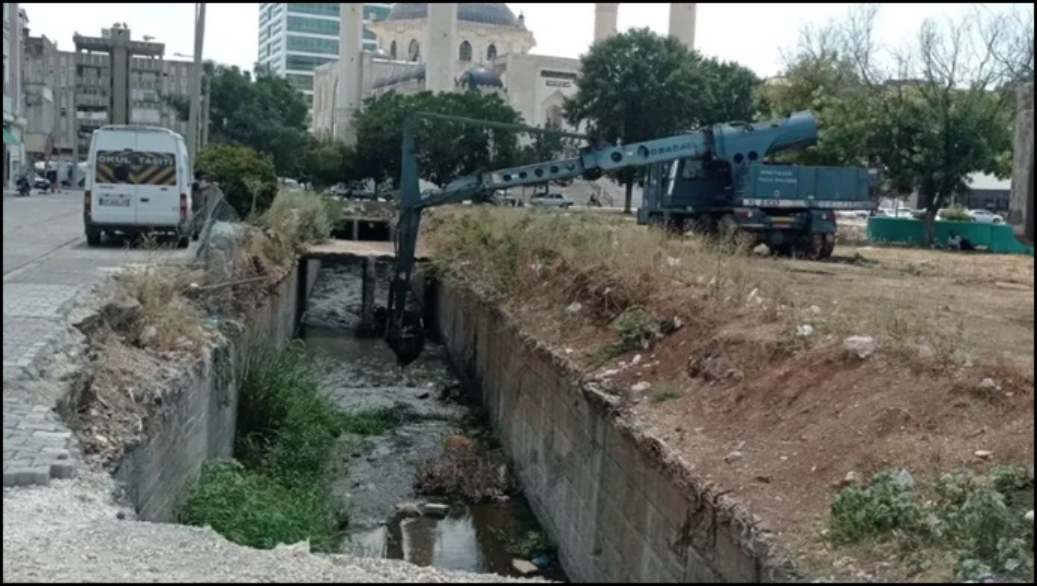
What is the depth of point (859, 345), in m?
9.633
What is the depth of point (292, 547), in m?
6.707
